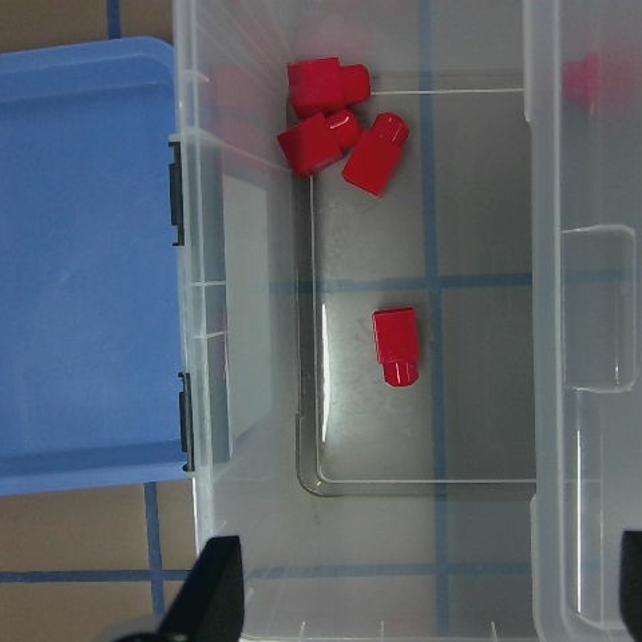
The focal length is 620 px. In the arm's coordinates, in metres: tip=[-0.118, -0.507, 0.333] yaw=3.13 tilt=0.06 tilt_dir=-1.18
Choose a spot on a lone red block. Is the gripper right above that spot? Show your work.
Lone red block: pixel (397, 344)
Where the gripper would land: (409, 377)
Error right in the image ≈ -0.008 m
Error up in the image ≈ 0.026 m
Image right, in the arm's axes = (cos(yaw), sin(yaw)) = (cos(3.13), sin(3.13)) = (-1.000, 0.012)
Image up, in the arm's axes = (-sin(yaw), cos(yaw)) = (-0.012, -1.000)
Move = error right × image right + error up × image up = -0.008 × (-1.000, 0.012) + 0.026 × (-0.012, -1.000) = (0.008, -0.026) m
Target = tip + move = (-0.118, -0.507) + (0.008, -0.026) = (-0.110, -0.533) m
Distance to move = √(0.008² + (-0.026)²) = 0.027 m
Lined up (within 0.02 m)? 0.027 ≥ 0.02, so no
